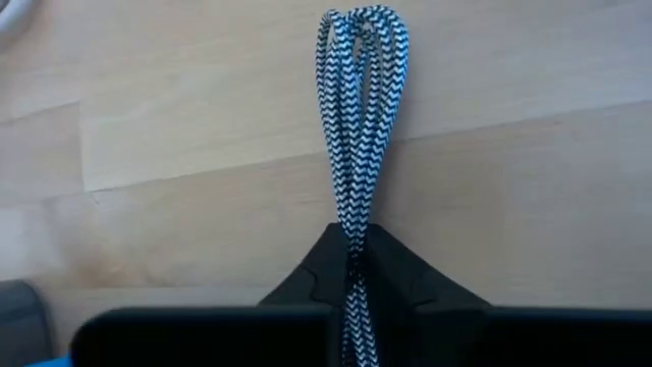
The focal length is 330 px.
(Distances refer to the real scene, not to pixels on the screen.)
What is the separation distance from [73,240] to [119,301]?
4.1 centimetres

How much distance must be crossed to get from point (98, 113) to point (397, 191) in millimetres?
148

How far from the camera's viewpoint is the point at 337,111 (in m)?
0.108

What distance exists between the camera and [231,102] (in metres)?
0.136

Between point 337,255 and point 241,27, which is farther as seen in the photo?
point 241,27

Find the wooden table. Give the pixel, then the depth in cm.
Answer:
[183,133], 14.4 cm

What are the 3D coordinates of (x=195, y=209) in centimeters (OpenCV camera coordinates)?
(-5.5, 1.2, 14.2)

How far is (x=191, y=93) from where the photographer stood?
142mm

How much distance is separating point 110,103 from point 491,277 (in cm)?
17.8

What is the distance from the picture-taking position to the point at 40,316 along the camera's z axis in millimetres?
167

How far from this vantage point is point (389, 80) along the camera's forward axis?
103mm

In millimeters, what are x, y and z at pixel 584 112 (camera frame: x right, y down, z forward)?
(76, -20, 96)

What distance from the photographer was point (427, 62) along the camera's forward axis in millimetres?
110

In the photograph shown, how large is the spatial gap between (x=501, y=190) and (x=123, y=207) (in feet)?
0.522

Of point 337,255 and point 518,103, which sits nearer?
point 337,255

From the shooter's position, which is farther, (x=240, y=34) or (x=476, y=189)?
(x=240, y=34)

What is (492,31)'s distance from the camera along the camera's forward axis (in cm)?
10.4

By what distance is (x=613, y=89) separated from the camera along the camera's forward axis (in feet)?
0.308
